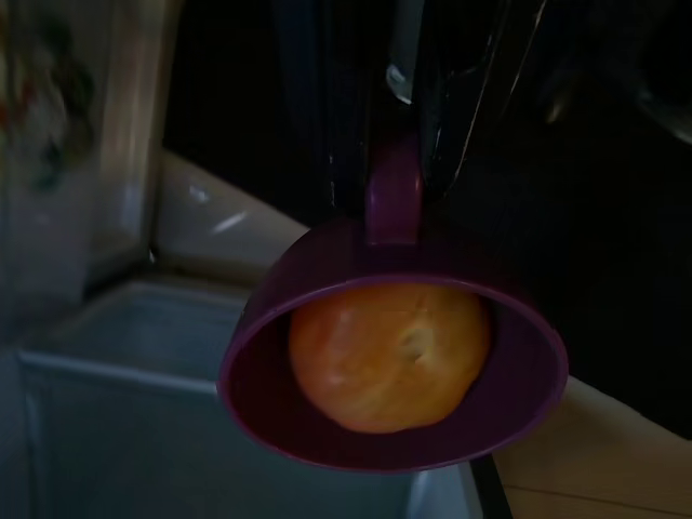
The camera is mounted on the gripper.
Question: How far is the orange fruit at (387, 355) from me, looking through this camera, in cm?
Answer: about 10.9 centimetres

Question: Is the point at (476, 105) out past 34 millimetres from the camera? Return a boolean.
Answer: true

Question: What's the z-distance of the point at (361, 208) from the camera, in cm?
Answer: about 9.2 centimetres

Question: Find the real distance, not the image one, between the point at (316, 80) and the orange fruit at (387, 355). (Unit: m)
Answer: about 0.068 metres

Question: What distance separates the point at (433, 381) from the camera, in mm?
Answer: about 117 millimetres

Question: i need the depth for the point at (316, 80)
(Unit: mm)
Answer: about 66 millimetres

